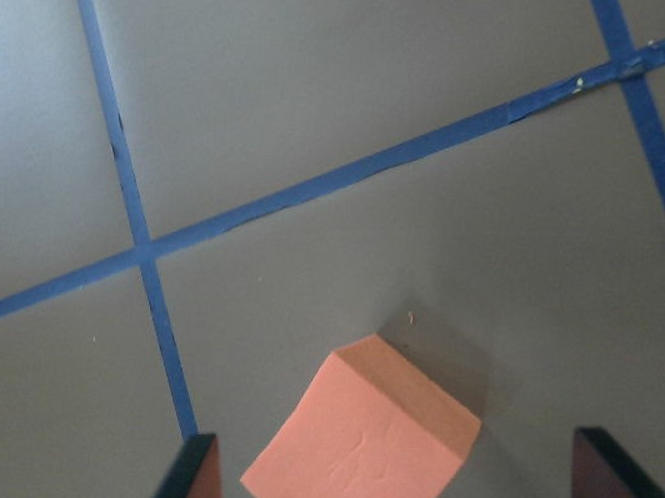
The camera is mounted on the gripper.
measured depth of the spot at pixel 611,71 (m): 0.23
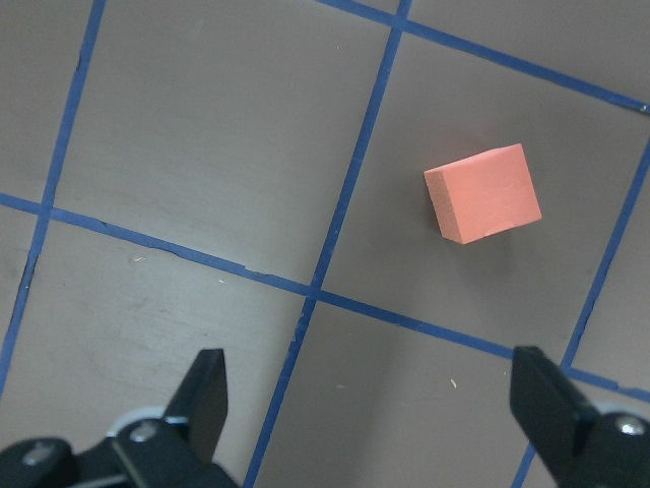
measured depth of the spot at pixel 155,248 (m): 0.41
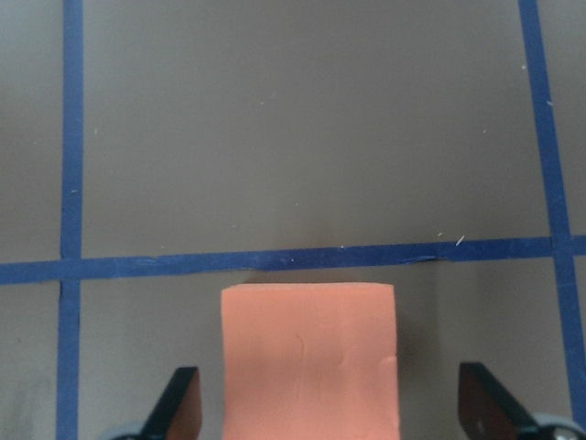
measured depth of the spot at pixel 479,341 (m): 0.20
